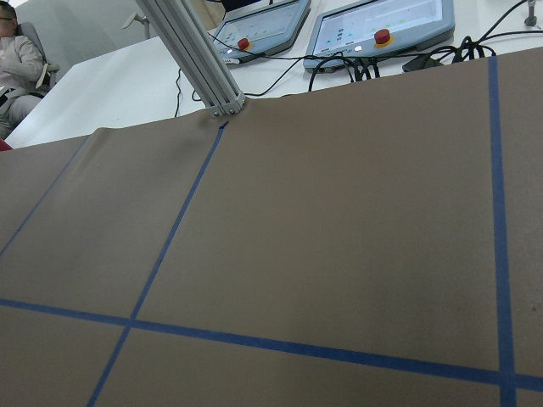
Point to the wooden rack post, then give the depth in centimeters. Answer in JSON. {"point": null, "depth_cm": null}
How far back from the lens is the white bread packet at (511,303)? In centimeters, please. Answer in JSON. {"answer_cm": null}
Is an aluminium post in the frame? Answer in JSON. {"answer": true}
